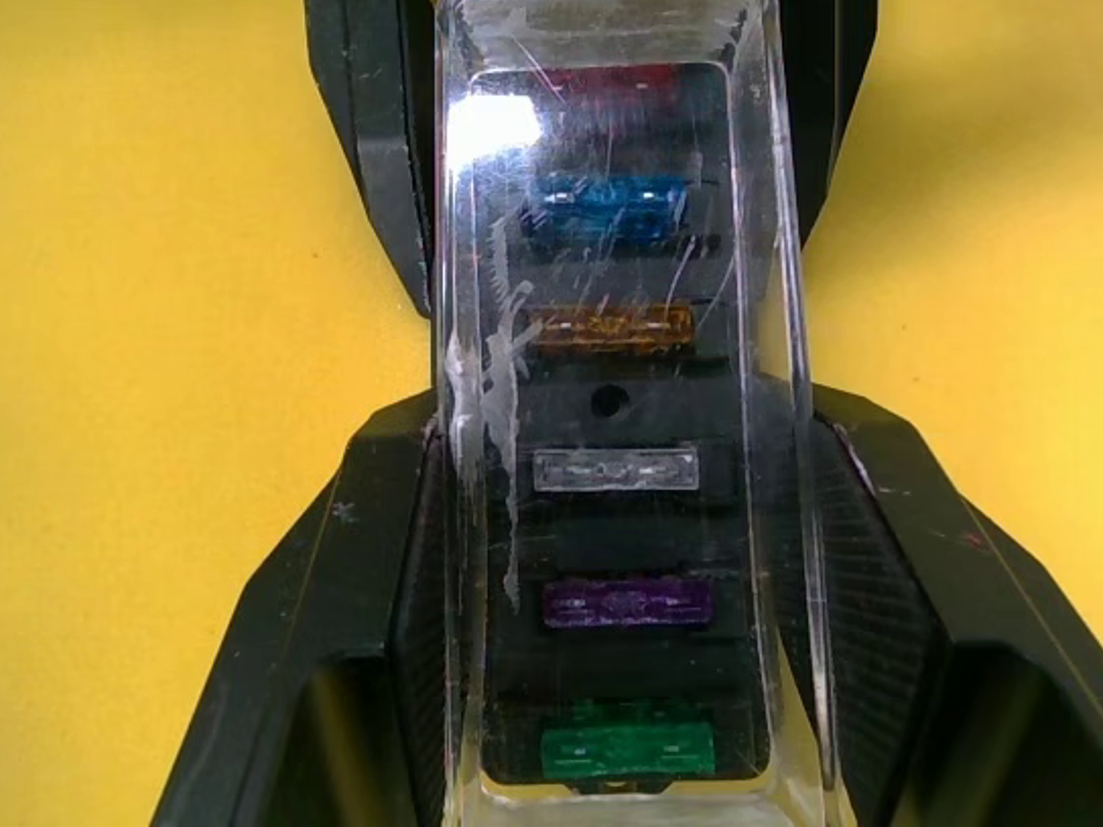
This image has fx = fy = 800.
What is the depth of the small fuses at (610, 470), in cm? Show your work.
True size: about 1.8 cm
Opposite edges: (533, 471), (697, 469)
Size in pixels = sqrt((697 - 533)^2 + (471 - 469)^2) = 164 px
Depth = focal length * true size / size in pixels = 800 * 1.8 / 164 = 8.8 cm
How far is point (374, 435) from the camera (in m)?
0.081
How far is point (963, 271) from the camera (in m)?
0.124
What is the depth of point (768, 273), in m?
0.089
